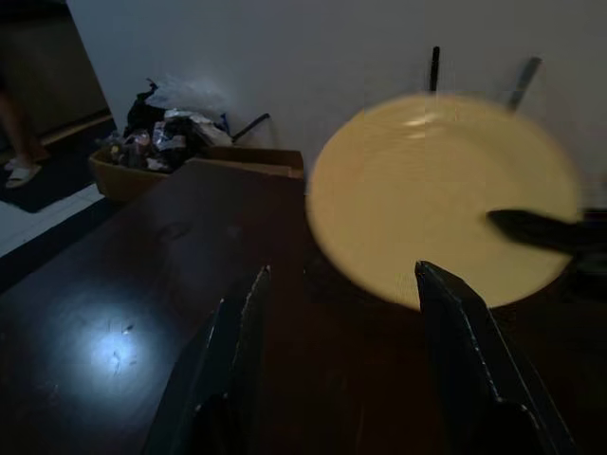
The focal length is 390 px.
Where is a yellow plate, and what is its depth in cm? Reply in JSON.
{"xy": [442, 193], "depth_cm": 30.8}
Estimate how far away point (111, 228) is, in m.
0.537
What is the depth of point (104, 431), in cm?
29.7
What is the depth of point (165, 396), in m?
0.069
